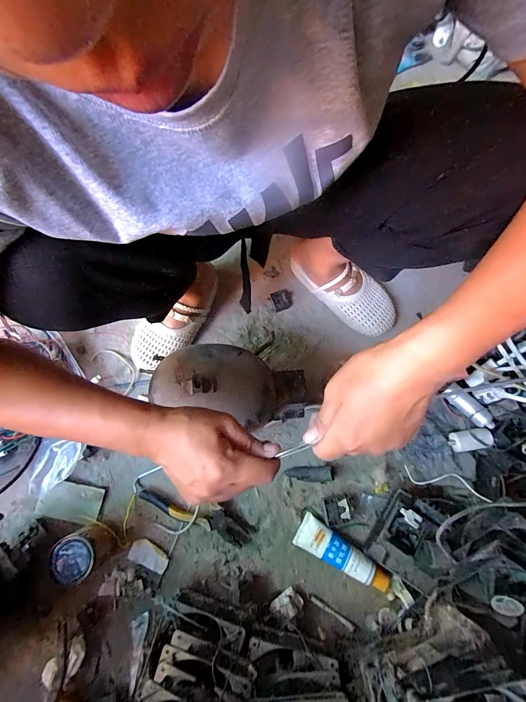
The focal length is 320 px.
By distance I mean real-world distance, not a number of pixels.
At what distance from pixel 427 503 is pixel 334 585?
0.654ft

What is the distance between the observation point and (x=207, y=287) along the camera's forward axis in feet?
2.037

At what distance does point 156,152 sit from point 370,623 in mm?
656

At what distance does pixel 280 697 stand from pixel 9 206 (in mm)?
552

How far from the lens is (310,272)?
0.613 meters

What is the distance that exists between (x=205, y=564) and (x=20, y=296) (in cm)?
49.3

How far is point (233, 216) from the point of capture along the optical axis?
0.223 meters

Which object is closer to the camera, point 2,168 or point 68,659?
point 2,168

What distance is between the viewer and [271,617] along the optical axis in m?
0.492

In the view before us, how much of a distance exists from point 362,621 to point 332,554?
0.104 m

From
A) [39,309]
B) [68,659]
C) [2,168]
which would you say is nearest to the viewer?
[2,168]

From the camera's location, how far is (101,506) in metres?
0.547

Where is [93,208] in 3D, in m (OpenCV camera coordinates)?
(-0.103, -0.086, 0.191)

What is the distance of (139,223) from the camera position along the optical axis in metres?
0.192

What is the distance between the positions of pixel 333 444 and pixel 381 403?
0.055 meters

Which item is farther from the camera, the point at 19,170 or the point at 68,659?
the point at 68,659

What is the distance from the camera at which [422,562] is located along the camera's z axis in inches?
18.31

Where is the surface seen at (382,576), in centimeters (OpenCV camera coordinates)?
(18.6, 35.0, 49.2)

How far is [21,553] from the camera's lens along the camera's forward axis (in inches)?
18.18

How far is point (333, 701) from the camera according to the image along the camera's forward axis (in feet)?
1.220

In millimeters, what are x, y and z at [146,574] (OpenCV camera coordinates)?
(-190, 364, 516)

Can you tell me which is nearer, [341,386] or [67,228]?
[67,228]

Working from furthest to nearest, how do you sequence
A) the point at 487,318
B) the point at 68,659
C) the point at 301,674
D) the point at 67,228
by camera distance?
1. the point at 68,659
2. the point at 301,674
3. the point at 487,318
4. the point at 67,228
